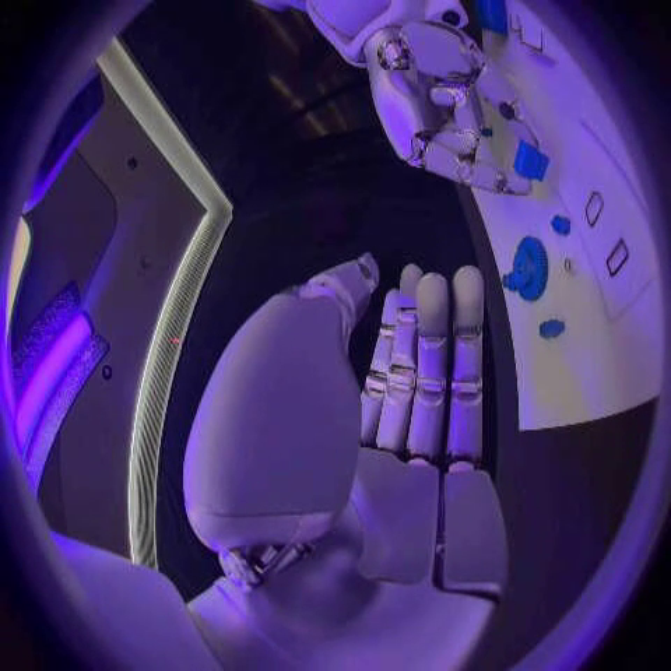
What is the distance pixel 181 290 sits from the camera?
3.113 ft

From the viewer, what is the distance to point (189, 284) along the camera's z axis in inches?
39.27

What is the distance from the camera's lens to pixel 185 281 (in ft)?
3.197
